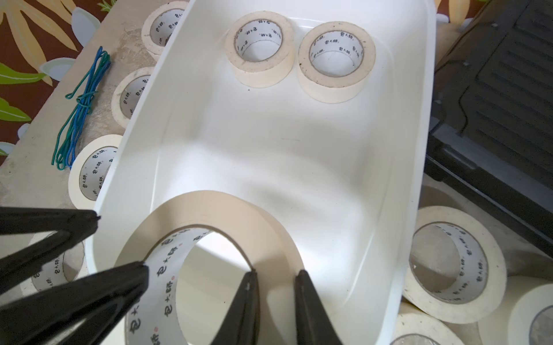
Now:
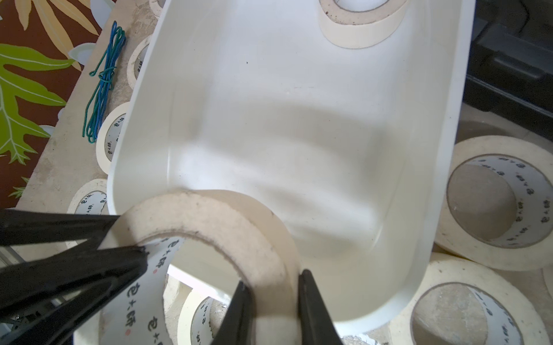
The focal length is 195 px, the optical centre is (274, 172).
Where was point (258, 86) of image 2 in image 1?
[248, 132]
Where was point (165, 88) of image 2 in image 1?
[155, 131]
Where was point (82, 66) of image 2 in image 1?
[55, 82]
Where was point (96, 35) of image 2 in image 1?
[75, 51]
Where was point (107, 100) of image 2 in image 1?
[83, 125]
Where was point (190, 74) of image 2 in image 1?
[181, 115]
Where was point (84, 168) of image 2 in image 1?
[49, 197]
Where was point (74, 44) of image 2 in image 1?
[48, 58]
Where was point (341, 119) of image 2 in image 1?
[322, 173]
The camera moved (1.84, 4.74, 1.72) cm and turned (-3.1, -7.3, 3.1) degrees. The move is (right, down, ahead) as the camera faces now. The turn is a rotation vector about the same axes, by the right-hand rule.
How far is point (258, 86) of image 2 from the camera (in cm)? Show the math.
In image 1: (248, 132)
Lens distortion: small, but non-square pixels can throw off triangulation
Depth by eye ≈ 29.9 cm
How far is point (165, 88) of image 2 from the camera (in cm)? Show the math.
In image 1: (155, 131)
Lens distortion: small, but non-square pixels can throw off triangulation
Depth by eye ≈ 26.6 cm
